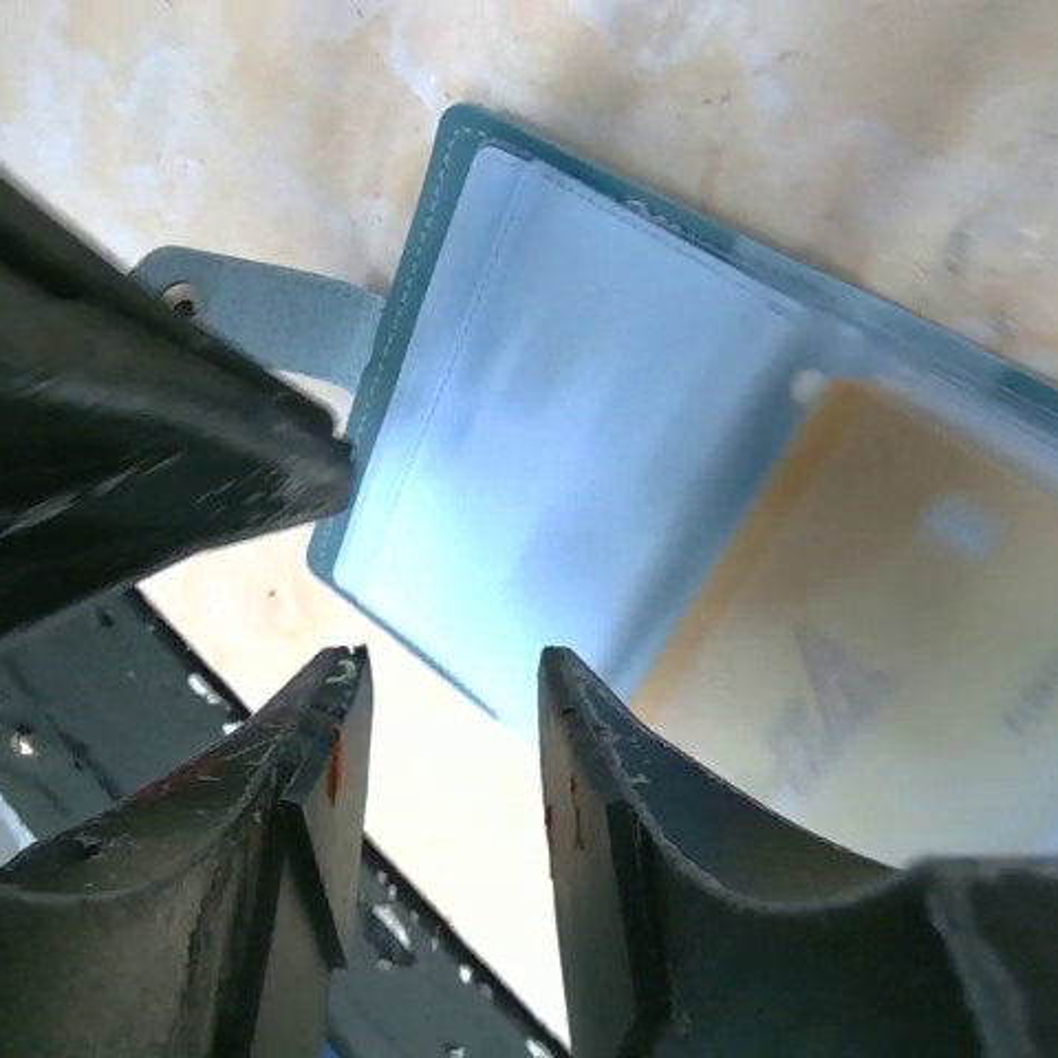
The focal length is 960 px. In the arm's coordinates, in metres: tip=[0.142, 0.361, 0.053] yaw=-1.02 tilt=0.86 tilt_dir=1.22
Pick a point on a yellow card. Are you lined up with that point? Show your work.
Yellow card: at (948, 640)
Spot straight below the gripper: (572, 605)
Error right in the image ≈ 0.064 m
Error up in the image ≈ 0.005 m, ignoring height (the point only appears below the landing spot because of the viewpoint)
Image right, in the arm's axes = (cos(yaw), sin(yaw)) = (cos(-1.02), sin(-1.02)) = (0.523, -0.852)
Image up, in the arm's axes = (-sin(yaw), cos(yaw)) = (0.852, 0.523)
Move = error right * image right + error up * image up = 0.064 * (0.523, -0.852) + 0.005 * (0.852, 0.523) = (0.038, -0.052) m
New position = tip + move = (0.142, 0.361) + (0.038, -0.052) = (0.180, 0.309) m
Length of the move = sqrt(0.038^2 + (-0.052)^2) = 0.064 m
Lined up (within 0.02 m)? 0.064 >= 0.02, so no
